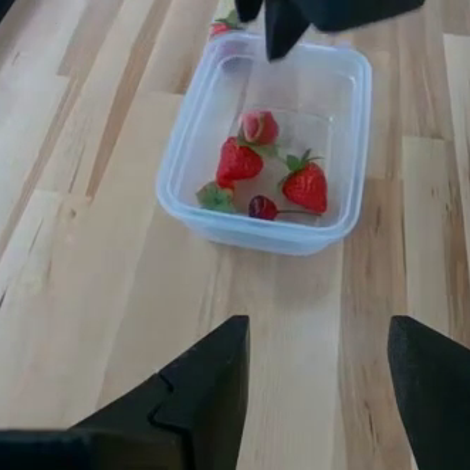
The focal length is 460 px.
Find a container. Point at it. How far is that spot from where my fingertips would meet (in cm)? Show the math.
Where the fingertips would meet: at (328, 340), depth ≈ 11.0 cm
Container: at (313, 87), depth ≈ 38.4 cm
Ahead = object depth - fingertip depth = 38.4 - 11.0 = 27.4 cm
Right of the fingertips ≈ 1.3 cm
Down from the fingertips ≈ -16.3 cm
Straight-line distance = √(ahead² + right² + down²) = √(27.4² + 1.3² + (-16.3)²) = 31.9 cm
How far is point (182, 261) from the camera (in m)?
0.299
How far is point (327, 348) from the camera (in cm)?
27.9
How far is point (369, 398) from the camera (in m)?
0.268
